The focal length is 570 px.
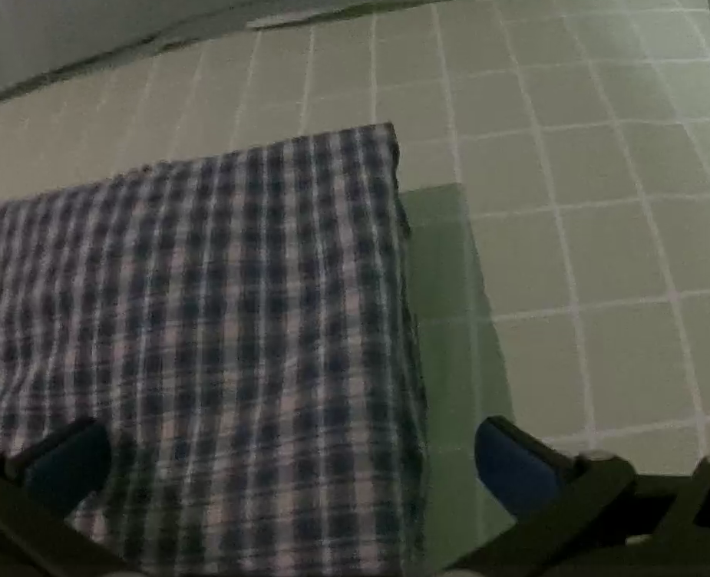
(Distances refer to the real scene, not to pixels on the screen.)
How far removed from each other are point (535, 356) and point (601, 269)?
0.041 metres

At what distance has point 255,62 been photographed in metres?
0.302

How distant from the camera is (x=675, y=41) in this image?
0.239m

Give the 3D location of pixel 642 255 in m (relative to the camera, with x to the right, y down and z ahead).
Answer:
(0.103, -0.011, 0.184)

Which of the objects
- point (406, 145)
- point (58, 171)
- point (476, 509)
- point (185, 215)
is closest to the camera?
point (476, 509)

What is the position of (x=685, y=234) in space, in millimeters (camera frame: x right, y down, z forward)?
(122, -19, 184)

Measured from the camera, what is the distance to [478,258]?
200mm

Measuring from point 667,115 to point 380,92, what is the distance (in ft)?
0.446

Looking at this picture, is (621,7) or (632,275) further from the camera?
(621,7)

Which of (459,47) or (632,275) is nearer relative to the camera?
(632,275)

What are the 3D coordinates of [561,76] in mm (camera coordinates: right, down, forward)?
(99, -98, 242)

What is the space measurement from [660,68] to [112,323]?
0.854ft

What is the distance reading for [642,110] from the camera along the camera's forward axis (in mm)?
220

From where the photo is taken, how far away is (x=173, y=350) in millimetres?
157

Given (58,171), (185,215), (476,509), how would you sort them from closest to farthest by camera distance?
(476,509)
(185,215)
(58,171)

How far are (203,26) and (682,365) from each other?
32.7 centimetres

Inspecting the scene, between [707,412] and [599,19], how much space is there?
21.2 cm

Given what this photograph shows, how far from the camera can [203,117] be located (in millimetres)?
284

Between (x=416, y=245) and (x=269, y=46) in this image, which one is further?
(x=269, y=46)

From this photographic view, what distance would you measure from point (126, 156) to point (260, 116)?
78mm

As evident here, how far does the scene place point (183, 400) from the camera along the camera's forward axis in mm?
149

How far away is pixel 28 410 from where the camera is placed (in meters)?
0.152

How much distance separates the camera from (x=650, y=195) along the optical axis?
0.644ft
